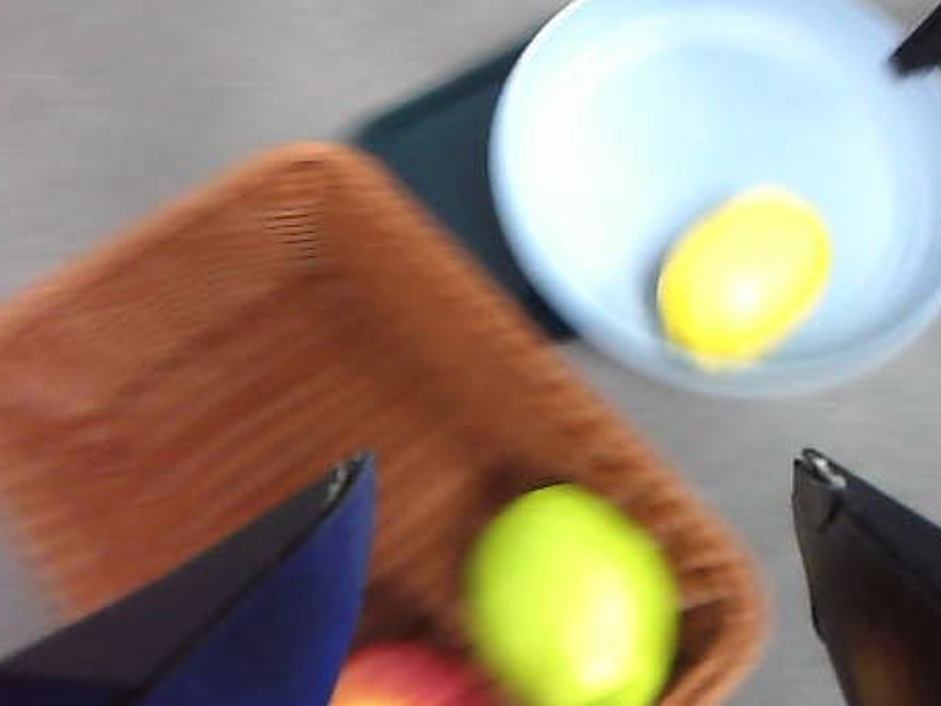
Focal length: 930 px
For someone being photographed and looking back at this camera, is the lemon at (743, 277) on their right or left?
A: right B: left
B
If detections are sorted by top-left-origin y in ascending order, which comes first, the green apple or the lemon?
A: the green apple B: the lemon
B
If the picture were reflected across its vertical centre line, is the green apple then to the left or right of the lemon?
A: right B: left
A
